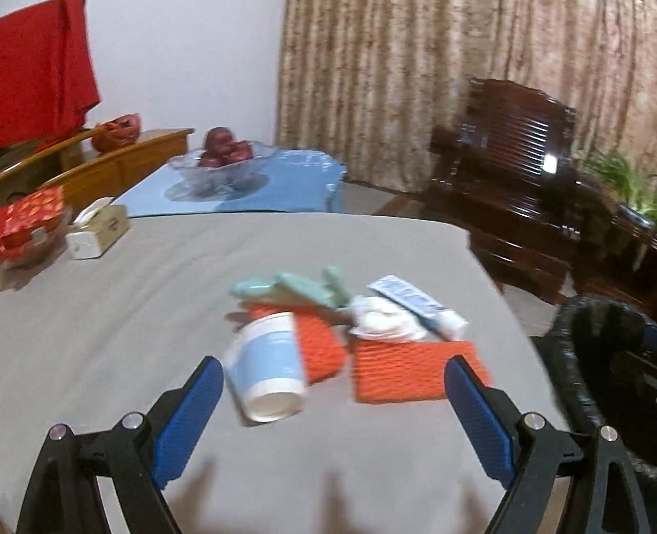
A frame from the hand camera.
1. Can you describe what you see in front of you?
A table with a light grey cover holds a blue and white paper cup, orange cloths, a tube and other small items, with a bowl of dark red fruit, a dark wooden chair and patterned curtains behind.
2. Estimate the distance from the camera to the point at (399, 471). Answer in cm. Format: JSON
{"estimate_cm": 19.0}
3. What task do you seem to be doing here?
Sorting or tidying items on a table
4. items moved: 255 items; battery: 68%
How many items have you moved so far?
255 items
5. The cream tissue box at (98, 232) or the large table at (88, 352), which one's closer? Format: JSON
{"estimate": "large table"}
